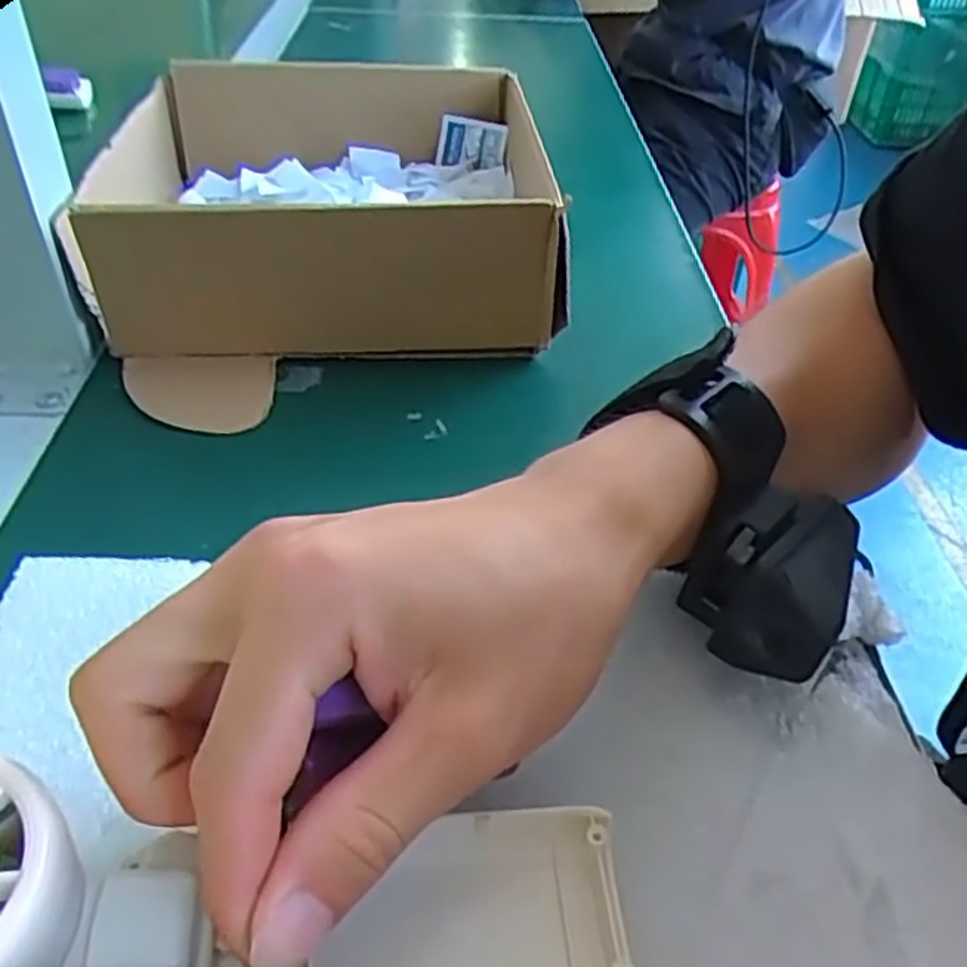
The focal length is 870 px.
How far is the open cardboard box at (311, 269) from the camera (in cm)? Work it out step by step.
Edges: (58, 233), (567, 233)
Physical span: about 26.4 cm
Span in the image = 567 - 58 = 509 px
Depth = focal length * physical span / span in the image = 870 * 26.4 / 509 = 45.1 cm
